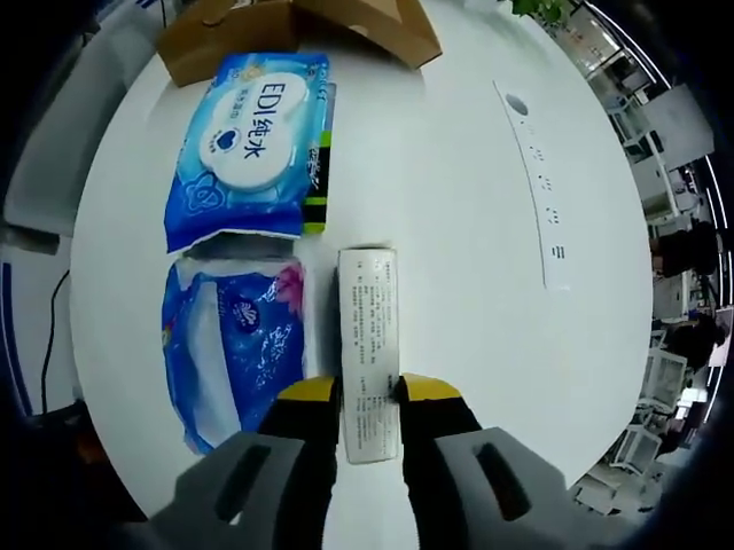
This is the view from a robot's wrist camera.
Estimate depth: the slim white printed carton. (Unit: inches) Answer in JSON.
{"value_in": 4.4}
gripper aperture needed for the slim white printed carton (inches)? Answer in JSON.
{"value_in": 1.1}
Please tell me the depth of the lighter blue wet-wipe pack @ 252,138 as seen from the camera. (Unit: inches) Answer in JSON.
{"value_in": 5.1}
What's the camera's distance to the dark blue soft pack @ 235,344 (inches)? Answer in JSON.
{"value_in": 3.9}
